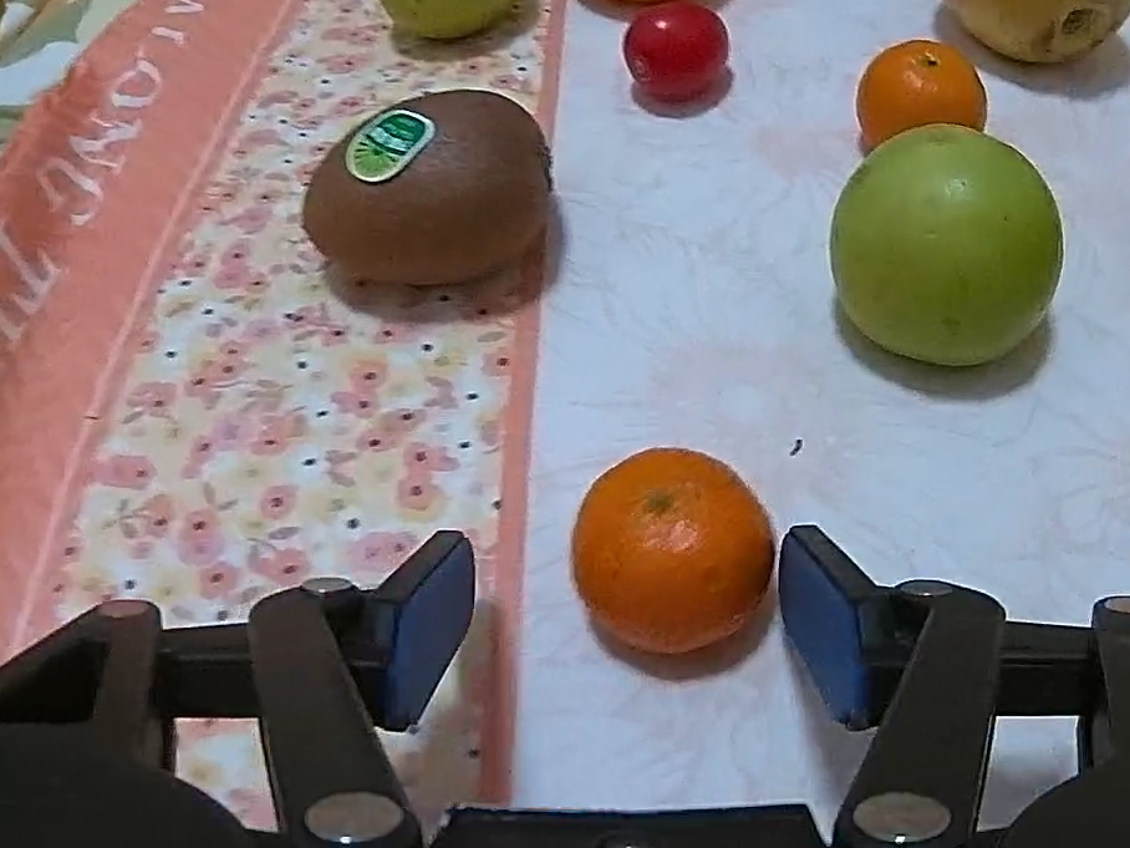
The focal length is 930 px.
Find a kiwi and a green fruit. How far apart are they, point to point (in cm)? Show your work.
Kiwi: at (438, 211), depth: about 20.6 cm
Green fruit: at (942, 233), depth: about 18.2 cm
Gap across the image: about 10.7 cm
Depth gap = 20.6 - 18.2 = 2.4 cm
Straight-line distance = sqrt(gap across the image^2 + depth gap^2) = sqrt(10.7^2 + 2.4^2) = 11.0 cm
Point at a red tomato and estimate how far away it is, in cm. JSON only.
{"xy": [673, 47], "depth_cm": 26.6}
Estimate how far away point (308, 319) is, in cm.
22.7
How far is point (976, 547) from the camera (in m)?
0.174
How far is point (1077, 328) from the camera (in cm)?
21.0
